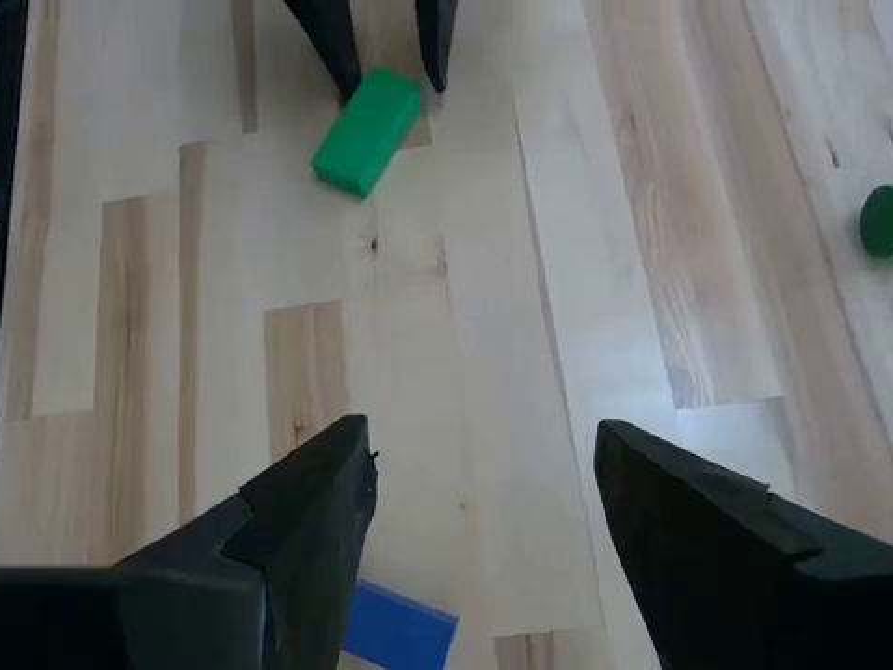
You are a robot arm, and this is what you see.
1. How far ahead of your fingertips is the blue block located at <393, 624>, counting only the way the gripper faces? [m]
Around 0.082 m forward.
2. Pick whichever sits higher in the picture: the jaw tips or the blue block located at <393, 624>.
In the picture, the jaw tips appear higher than the blue block located at <393, 624>.
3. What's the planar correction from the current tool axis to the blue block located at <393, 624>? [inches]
Shift 1.0 in to the left and 5.0 in down.
